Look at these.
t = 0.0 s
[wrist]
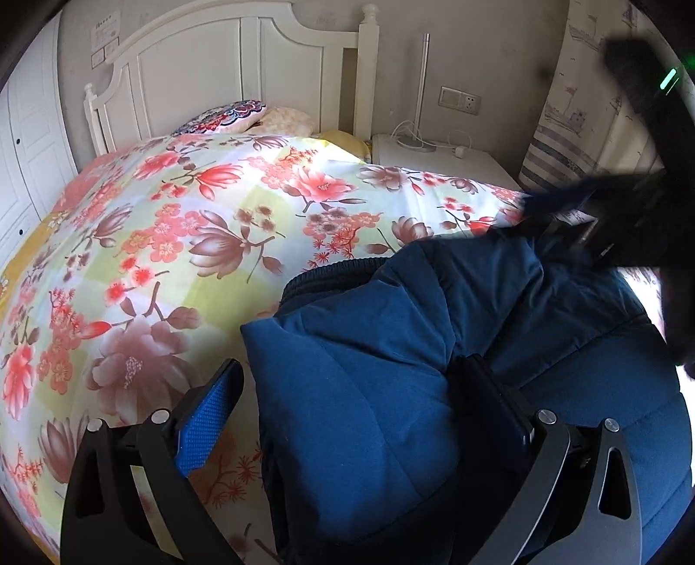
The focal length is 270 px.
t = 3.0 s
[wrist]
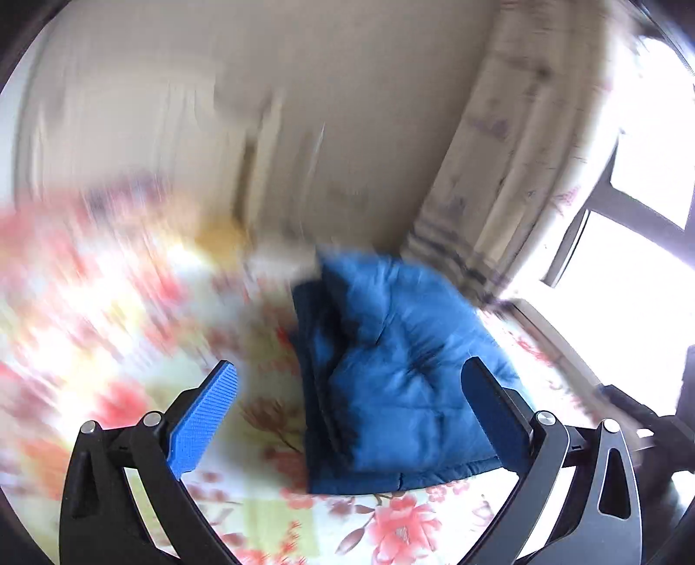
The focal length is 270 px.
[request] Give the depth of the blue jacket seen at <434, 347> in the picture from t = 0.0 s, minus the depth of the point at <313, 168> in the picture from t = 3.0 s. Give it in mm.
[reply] -900 mm.
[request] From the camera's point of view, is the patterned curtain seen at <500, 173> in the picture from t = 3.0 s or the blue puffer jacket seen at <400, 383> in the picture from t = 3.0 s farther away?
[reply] The patterned curtain.
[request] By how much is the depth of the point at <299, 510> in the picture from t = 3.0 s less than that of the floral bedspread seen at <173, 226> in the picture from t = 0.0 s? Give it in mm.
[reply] 31 mm.
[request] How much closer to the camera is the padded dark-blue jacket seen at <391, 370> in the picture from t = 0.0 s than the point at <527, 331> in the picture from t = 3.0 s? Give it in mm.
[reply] 467 mm.
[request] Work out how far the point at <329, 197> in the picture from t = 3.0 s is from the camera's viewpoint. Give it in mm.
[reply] 1078 mm.
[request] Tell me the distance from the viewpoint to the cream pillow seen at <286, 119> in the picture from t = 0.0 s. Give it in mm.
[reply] 771 mm.
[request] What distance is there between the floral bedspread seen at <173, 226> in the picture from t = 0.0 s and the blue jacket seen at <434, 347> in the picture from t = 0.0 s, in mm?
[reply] 217 mm.
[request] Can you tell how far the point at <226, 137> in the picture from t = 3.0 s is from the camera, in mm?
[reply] 834 mm.
